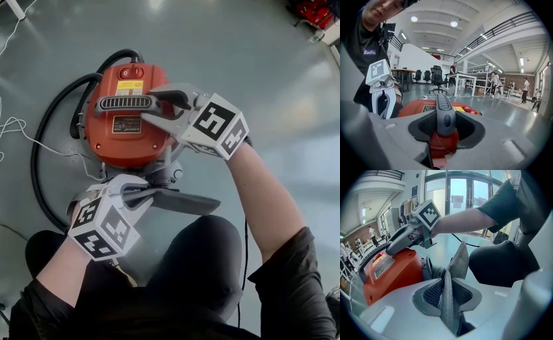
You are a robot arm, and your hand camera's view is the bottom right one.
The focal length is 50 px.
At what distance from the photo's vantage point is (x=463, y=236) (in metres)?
1.730

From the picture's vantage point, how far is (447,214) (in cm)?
157.9

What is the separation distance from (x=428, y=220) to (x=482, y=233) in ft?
7.601

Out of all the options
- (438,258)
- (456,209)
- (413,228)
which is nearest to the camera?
(413,228)

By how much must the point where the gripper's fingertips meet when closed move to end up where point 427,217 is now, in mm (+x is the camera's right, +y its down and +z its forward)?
(-57, -149, 2)

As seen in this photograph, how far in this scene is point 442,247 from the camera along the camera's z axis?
1080 mm

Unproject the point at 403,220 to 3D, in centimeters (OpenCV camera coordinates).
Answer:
(-158.8, -128.9, 133.7)

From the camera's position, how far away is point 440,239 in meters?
1.429

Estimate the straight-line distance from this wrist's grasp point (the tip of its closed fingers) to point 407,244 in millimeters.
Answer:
143

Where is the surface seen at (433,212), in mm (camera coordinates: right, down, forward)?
(-36, -118, 116)

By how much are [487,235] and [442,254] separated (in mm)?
2108

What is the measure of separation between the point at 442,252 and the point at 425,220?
82.6cm

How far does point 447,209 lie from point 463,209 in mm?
565

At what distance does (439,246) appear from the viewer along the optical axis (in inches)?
44.67

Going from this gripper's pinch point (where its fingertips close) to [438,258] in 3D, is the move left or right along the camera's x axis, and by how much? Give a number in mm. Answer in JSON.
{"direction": "left", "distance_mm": 141}

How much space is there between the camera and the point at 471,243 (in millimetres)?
1273

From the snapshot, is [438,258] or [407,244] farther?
[438,258]

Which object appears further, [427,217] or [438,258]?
[438,258]

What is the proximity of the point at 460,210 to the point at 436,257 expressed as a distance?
6.151 feet

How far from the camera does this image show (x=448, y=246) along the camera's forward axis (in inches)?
44.90

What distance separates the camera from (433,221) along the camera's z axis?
0.430 feet

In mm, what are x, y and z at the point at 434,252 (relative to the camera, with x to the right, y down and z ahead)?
(-232, -34, 945)

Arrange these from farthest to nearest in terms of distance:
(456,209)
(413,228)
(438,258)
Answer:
(456,209) > (438,258) > (413,228)

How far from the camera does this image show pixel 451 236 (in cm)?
166.4

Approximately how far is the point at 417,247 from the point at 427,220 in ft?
3.771
